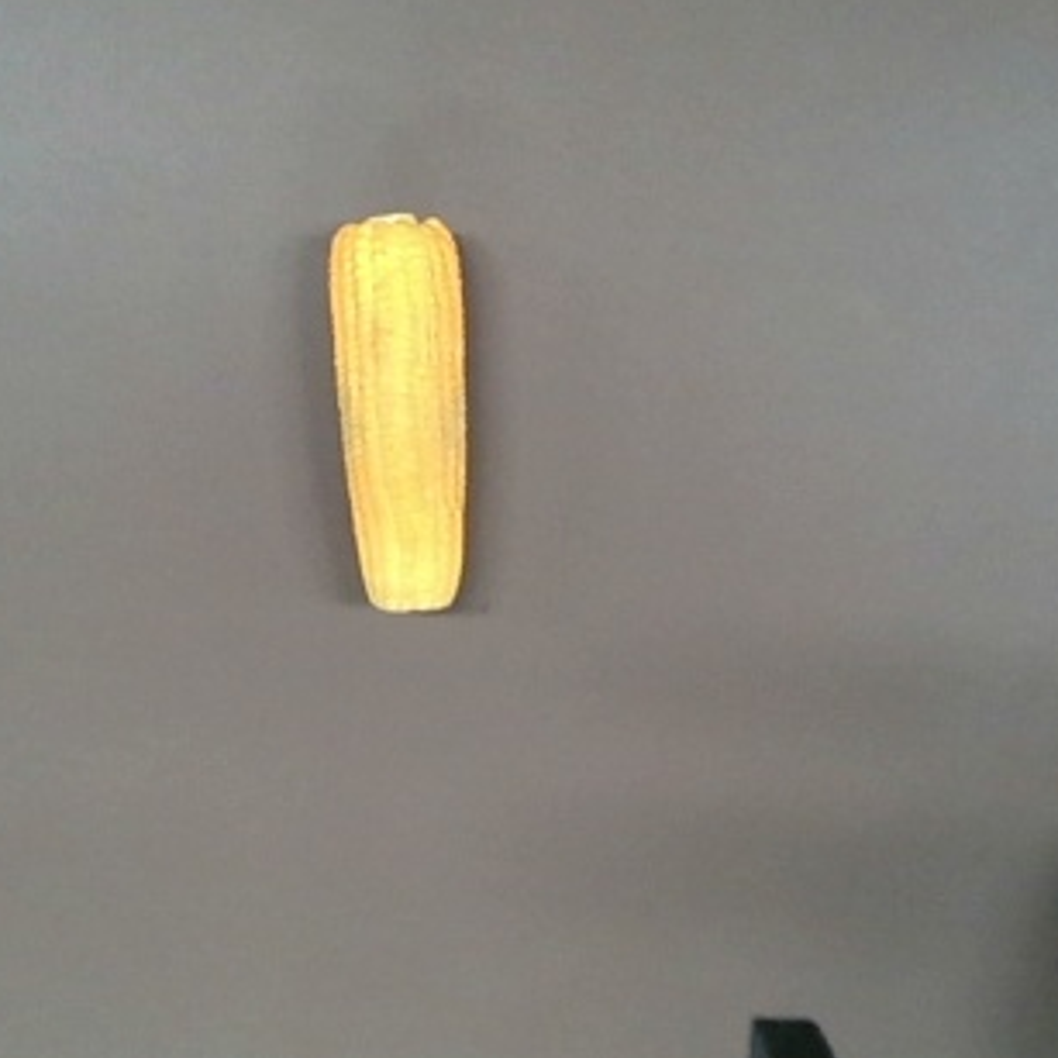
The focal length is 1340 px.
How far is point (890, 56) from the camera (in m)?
0.53
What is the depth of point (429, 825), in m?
0.58
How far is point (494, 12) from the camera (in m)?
0.52
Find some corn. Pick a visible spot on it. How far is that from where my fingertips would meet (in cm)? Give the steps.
Where the fingertips would meet: at (369, 1049), depth ~ 16.4 cm
Corn: at (398, 280), depth ~ 49.5 cm
Ahead = object depth - fingertip depth = 49.5 - 16.4 = 33.1 cm
Right of the fingertips ~ -1.1 cm
Down from the fingertips ~ -16.5 cm
Straight-line distance = sqrt(ahead**2 + right**2 + down**2) = sqrt(33.1**2 + (-1.1)**2 + (-16.5)**2) = 37.0 cm
